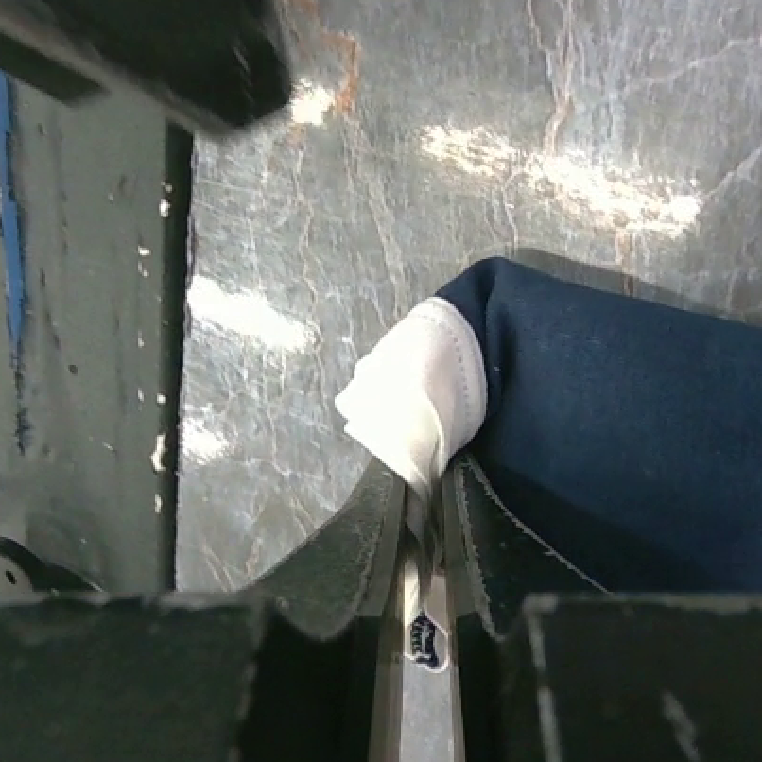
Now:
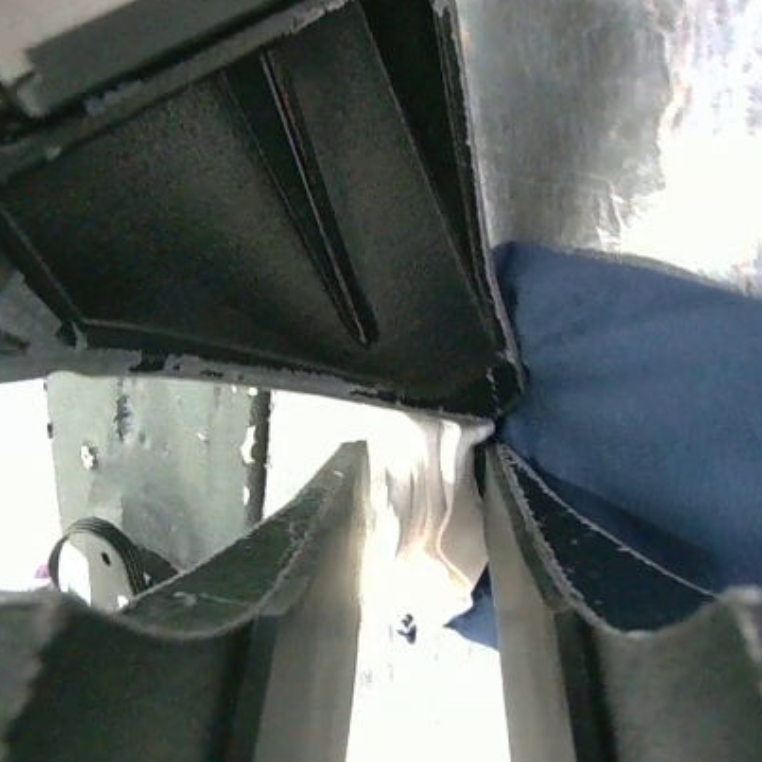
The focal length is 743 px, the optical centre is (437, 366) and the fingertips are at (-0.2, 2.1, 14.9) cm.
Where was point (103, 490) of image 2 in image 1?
[4, 507]
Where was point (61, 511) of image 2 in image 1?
out of view
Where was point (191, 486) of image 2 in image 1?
[100, 498]
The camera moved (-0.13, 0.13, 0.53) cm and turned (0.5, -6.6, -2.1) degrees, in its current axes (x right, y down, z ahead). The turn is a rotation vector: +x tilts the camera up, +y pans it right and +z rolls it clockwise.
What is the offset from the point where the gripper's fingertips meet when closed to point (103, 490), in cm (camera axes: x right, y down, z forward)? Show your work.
Same point in image 1: (4, 507)
Lens distortion: small
With the camera's turn undone = (4, 507) rotated by (-0.5, 6.6, 2.1) degrees = (107, 492)
Parallax in x = 107 − 103 = 4 px, too small to triangulate
Estimated depth ≈ 26.9 cm
Right of the camera = (x − centre x) × depth ÷ focal length = (103 − 437) × 26.9 ÷ 743 = -12.1 cm
Down from the camera = (y − centre y) × depth ÷ focal length = (490 − 366) × 26.9 ÷ 743 = 4.5 cm
From the fingertips = (right, down, depth) − fingertips = (-12.1, 4.5, 26.9) − (-0.2, 2.1, 14.9) = (-11.9, 2.4, 12.0) cm
Between the fingers? no
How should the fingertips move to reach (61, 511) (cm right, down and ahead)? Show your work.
Same point in image 1: out of view, so can't triangulate
Estimated depth ≈ 30.0 cm
Right of the camera = (x − centre x) × depth ÷ focal length = (61 − 437) × 30.0 ÷ 743 = -15.2 cm
Down from the camera = (y − centre y) × depth ÷ focal length = (511 − 366) × 30.0 ÷ 743 = 5.9 cm
From the fingertips = (right, down, depth) − fingertips = (-15.2, 5.9, 30.0) − (-0.2, 2.1, 14.9) = (-15.0, 3.8, 15.1) cm
Between the fingers? no
